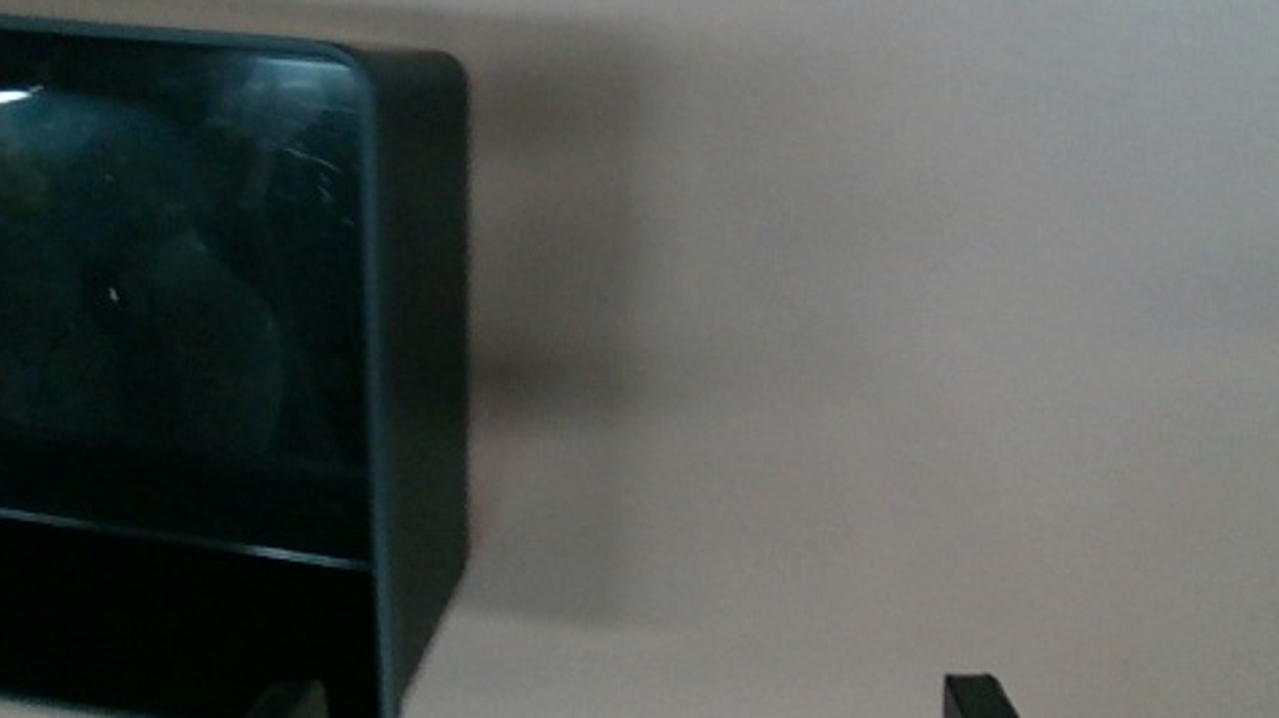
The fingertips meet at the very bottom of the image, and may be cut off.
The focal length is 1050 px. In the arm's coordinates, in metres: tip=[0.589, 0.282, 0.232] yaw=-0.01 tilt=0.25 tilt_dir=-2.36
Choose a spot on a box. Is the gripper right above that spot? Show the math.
Box: pixel (106, 311)
Spot straight below the gripper: (781, 291)
Error right in the image: about -0.281 m
Error up in the image: about -0.016 m
Image right, in the arm's axes = (cos(yaw), sin(yaw)) = (cos(-0.01), sin(-0.01)) = (1.000, -0.010)
Image up, in the arm's axes = (-sin(yaw), cos(yaw)) = (0.010, 1.000)
Move = error right * image right + error up * image up = -0.281 * (1.000, -0.010) + (-0.016) * (0.010, 1.000) = (-0.281, -0.013) m
Target = tip + move = (0.589, 0.282) + (-0.281, -0.013) = (0.308, 0.269) m
Length of the move = sqrt((-0.281)^2 + (-0.013)^2) = 0.281 m
Lined up (within 0.02 m)? 0.281 >= 0.02, so no
